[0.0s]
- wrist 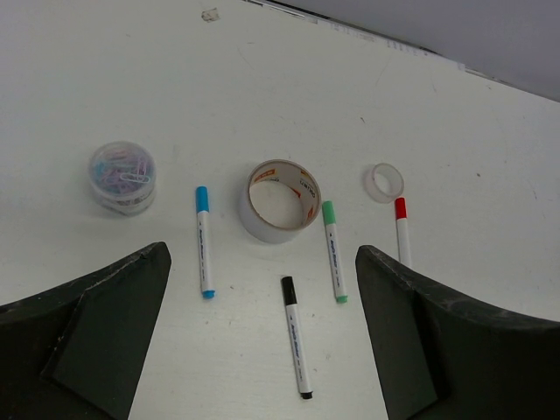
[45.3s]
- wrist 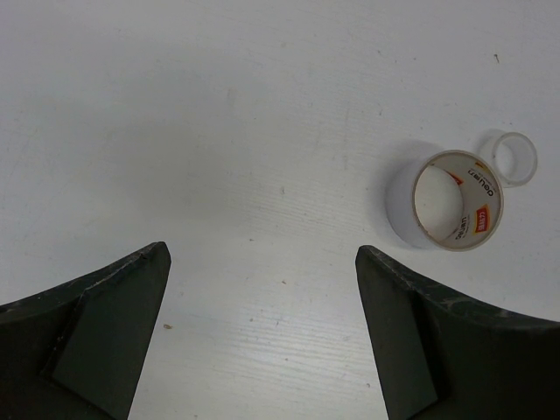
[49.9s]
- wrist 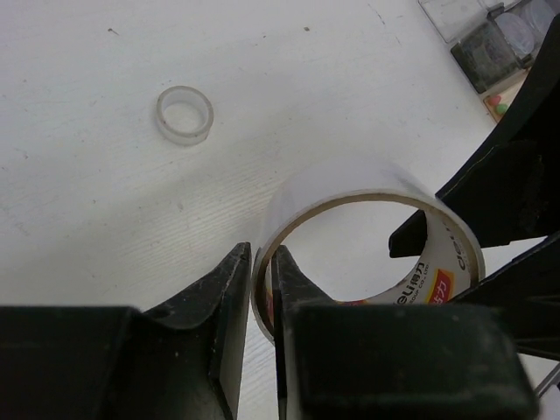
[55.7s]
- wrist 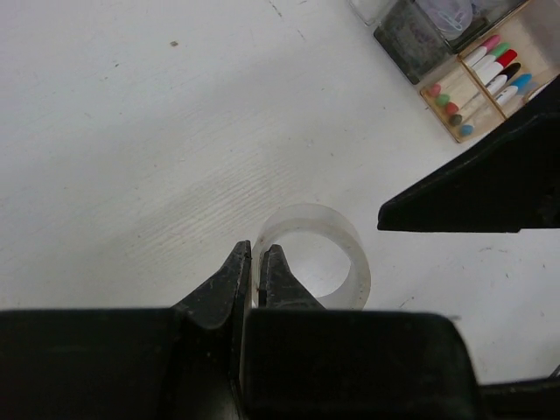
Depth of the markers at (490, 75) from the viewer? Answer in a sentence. The markers at (490, 75) lie at roughly 38.5 centimetres from the camera.
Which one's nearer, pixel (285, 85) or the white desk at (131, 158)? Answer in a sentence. Of the white desk at (131, 158) and pixel (285, 85), the one nearer the lens is the white desk at (131, 158).
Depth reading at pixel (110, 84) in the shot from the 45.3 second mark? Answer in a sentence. Along the camera's viewing axis, pixel (110, 84) in the shot from the 45.3 second mark is 29.3 centimetres out.
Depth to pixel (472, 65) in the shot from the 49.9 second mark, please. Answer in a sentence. The distance from the camera to pixel (472, 65) in the shot from the 49.9 second mark is 44.3 centimetres.
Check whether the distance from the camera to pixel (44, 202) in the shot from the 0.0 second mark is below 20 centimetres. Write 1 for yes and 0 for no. 0
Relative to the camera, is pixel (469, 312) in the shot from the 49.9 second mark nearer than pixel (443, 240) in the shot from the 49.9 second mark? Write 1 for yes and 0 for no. 1
